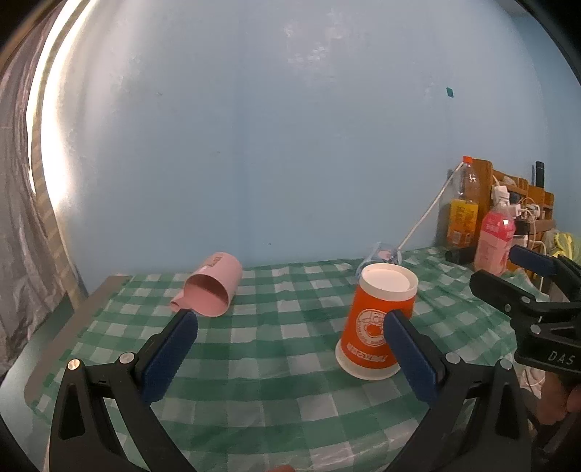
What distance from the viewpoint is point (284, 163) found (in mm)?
427

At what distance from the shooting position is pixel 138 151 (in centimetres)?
36.0

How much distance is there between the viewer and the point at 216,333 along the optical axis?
0.916 feet

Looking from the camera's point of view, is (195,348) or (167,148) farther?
(167,148)

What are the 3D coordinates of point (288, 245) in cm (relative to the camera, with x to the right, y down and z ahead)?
(-0.1, 0.3, 48.6)

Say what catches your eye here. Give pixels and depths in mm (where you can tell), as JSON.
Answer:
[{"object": "orange paper cup", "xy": [377, 320], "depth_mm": 185}, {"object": "green checked tablecloth", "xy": [261, 341], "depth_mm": 266}, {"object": "pink cup", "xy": [212, 283]}]

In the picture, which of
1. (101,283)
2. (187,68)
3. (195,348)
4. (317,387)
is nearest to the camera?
(317,387)

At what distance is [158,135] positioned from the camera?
0.359 m

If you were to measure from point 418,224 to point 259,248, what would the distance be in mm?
420

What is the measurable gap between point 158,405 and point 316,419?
0.162 meters

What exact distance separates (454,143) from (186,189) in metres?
0.719

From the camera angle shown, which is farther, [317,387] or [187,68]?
[187,68]

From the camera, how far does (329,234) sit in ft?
1.622

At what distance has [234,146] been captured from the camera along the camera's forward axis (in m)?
0.398

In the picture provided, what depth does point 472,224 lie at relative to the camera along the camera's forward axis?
443 mm

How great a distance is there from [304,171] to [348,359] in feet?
1.169

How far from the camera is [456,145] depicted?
18.54 inches

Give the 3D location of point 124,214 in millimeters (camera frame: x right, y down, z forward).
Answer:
(-367, -66, 396)
